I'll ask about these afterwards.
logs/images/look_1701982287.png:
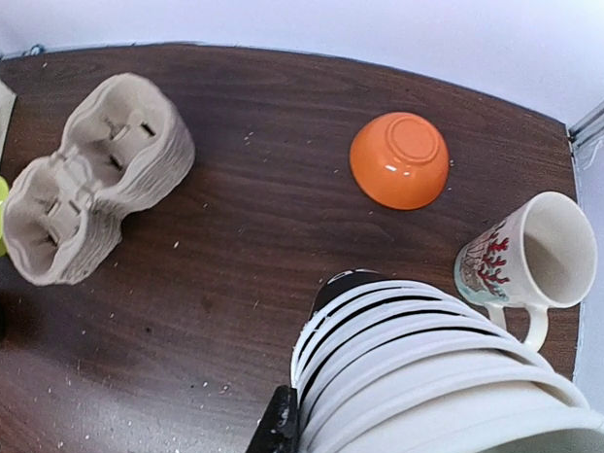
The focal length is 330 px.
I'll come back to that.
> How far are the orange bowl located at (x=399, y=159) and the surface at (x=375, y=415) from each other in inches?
11.3
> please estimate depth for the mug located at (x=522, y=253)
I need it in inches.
7.9
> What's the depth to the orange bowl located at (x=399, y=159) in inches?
12.4
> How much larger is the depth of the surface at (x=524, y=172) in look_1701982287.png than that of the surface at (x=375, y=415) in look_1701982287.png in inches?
12.2
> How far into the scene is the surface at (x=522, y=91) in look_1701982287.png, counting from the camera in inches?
14.8
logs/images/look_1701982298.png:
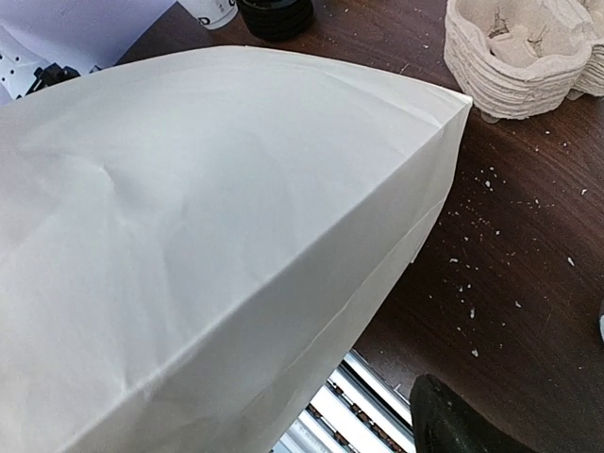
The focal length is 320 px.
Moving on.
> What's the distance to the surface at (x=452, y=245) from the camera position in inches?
9.7
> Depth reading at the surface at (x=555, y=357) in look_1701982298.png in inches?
7.7
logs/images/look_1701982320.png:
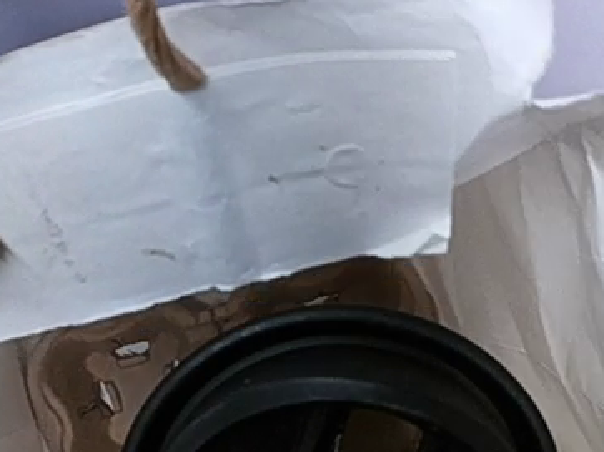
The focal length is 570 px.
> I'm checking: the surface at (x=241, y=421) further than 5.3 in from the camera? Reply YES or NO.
NO
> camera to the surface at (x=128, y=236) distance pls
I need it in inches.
3.7
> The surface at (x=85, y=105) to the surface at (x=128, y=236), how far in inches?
0.9
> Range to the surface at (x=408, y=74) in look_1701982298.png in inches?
11.7
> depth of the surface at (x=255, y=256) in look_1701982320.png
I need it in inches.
3.8
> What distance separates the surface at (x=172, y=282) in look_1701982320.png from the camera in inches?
3.9
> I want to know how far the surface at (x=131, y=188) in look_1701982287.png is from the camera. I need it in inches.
9.9
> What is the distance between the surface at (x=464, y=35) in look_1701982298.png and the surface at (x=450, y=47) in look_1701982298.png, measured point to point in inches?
1.5
